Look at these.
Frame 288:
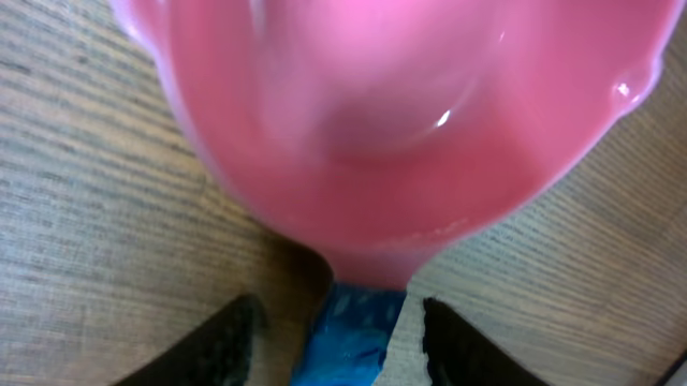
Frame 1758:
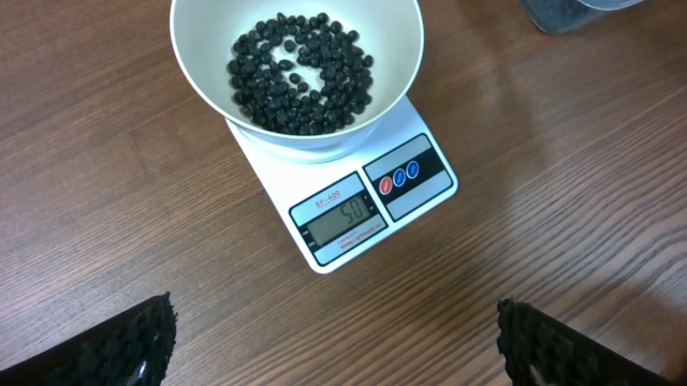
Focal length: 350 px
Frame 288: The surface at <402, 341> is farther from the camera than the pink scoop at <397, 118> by 3.6cm.
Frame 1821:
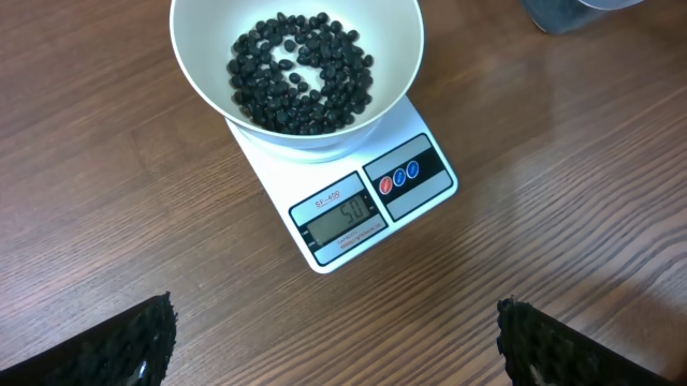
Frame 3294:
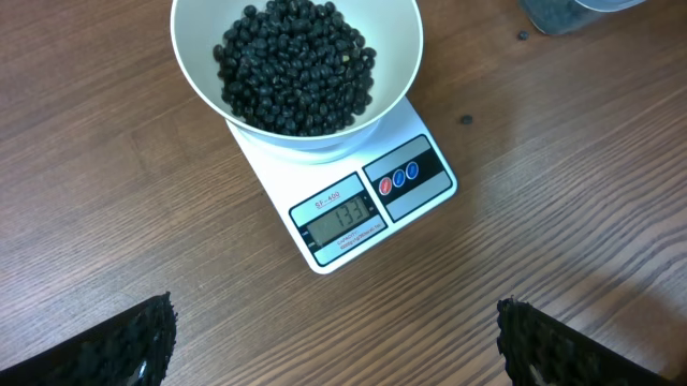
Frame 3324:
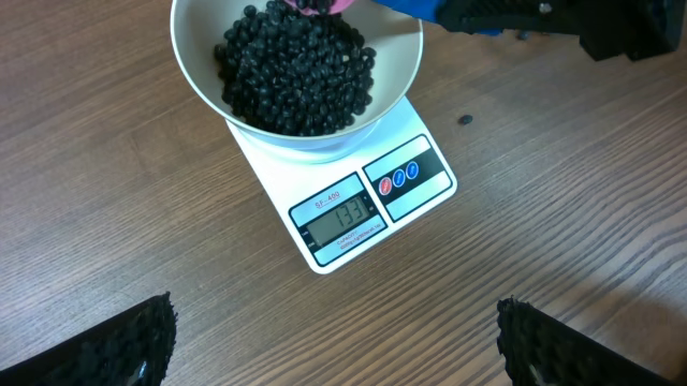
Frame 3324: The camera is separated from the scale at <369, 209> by 29.8cm.
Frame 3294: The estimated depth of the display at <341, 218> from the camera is 29.5cm.
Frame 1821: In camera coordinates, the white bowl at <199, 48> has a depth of 24.3cm.
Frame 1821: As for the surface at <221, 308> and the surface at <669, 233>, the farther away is the surface at <669, 233>.
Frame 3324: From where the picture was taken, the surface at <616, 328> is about 32.5cm away.
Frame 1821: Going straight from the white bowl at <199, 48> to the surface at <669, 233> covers 46.7cm.
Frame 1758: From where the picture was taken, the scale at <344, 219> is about 29.2cm away.
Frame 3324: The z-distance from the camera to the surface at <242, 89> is 26.7cm.
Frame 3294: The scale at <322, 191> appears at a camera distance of 29.1cm.
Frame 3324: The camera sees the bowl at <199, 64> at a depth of 24.3cm.
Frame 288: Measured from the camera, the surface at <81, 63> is 6.7cm away.
